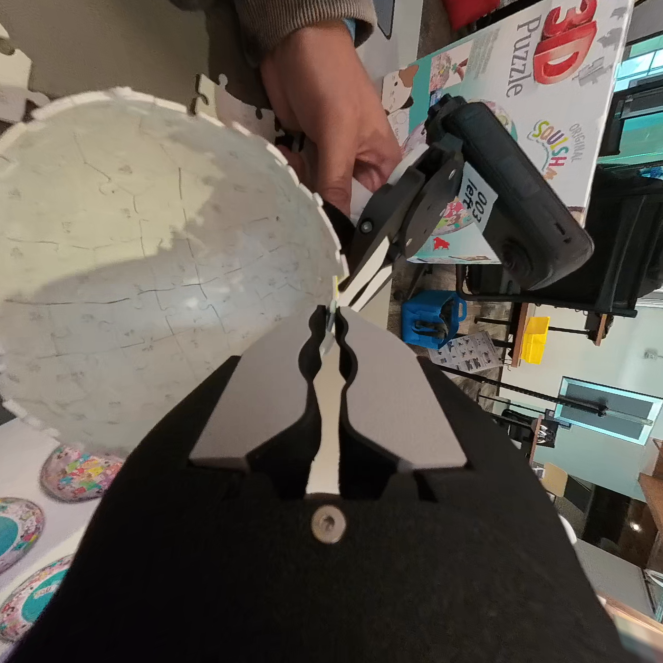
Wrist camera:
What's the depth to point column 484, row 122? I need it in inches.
6.2 inches
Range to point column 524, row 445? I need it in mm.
3423 millimetres
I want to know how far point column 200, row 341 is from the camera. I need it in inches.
6.4 inches
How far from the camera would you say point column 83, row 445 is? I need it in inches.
3.8 inches
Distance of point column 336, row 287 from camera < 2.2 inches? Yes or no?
no
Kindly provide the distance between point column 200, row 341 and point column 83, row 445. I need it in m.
0.074 metres
